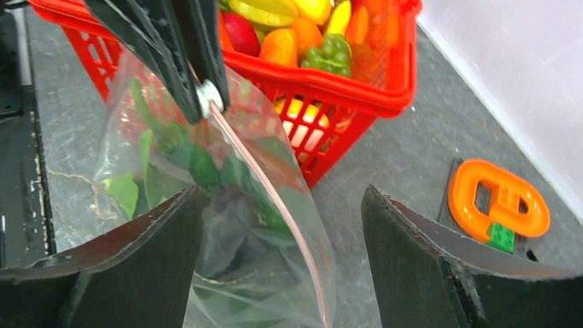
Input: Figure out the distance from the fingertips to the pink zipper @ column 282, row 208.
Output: 10 mm
